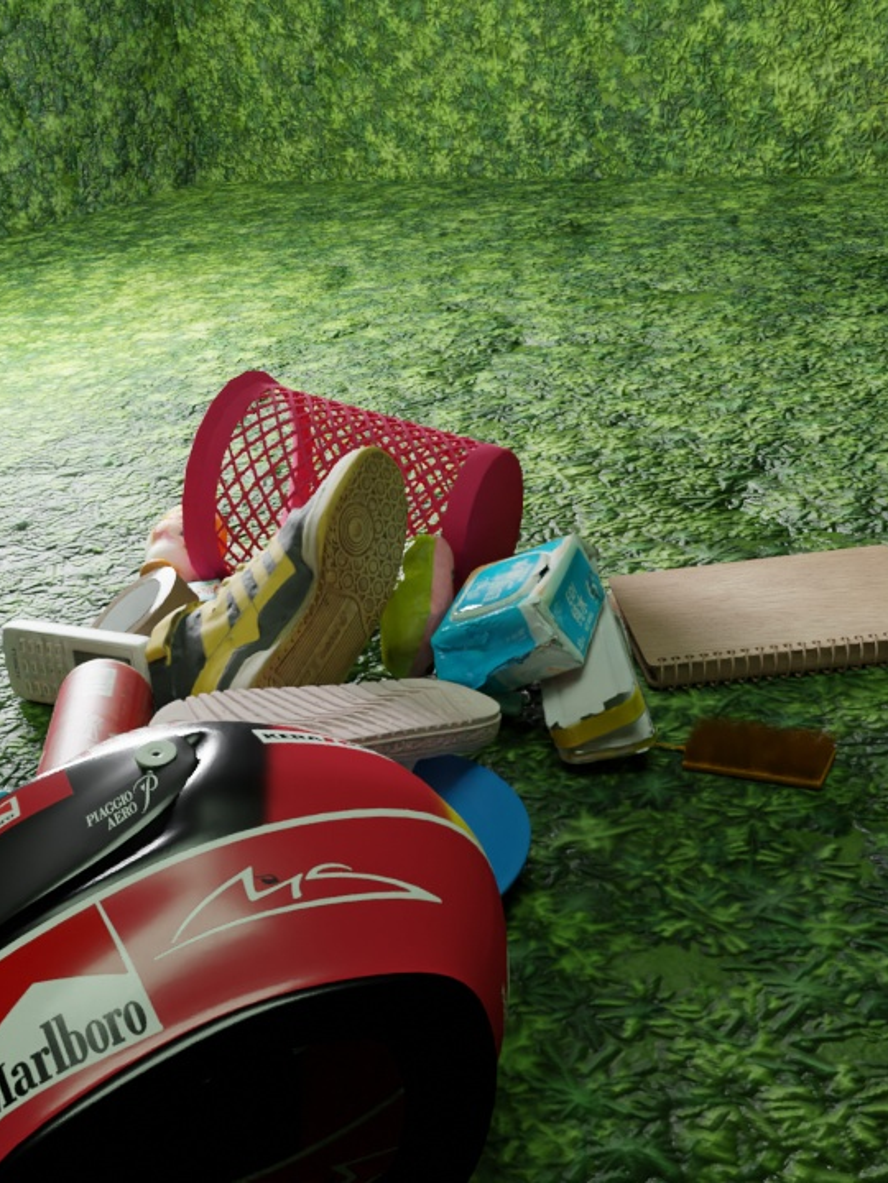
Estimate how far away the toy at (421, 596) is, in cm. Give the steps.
Opposite edges: (440, 536), (394, 677)
Real span across the line of sight: about 10.5 cm
Apparent span = sqrt((440 - 394)^2 + (677 - 536)^2) = 148 px
Focal length: about 1510 px
Depth = focal length * real span / apparent span = 1510 * 10.5 / 148 = 107.1 cm
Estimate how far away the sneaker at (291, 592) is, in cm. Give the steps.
Opposite edges: (154, 704), (403, 480)
Real span across the line of sight: about 23.1 cm
Apparent span = sqrt((403 - 154)^2 + (704 - 480)^2) = 335 px
Depth = focal length * real span / apparent span = 1510 * 23.1 / 335 = 104.1 cm
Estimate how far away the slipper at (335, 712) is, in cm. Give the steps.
Opposite edges: (149, 723), (499, 723)
Real span across the line of sight: about 20.5 cm
Apparent span = 499 - 149 = 350 px
Depth = focal length * real span / apparent span = 1510 * 20.5 / 350 = 88.4 cm
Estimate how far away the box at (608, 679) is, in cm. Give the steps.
Opposite edges: (607, 594), (650, 743)
Real span across the line of sight: about 10.4 cm
Apparent span = sqrt((650 - 607)^2 + (743 - 594)^2) = 155 px
Depth = focal length * real span / apparent span = 1510 * 10.4 / 155 = 101.3 cm
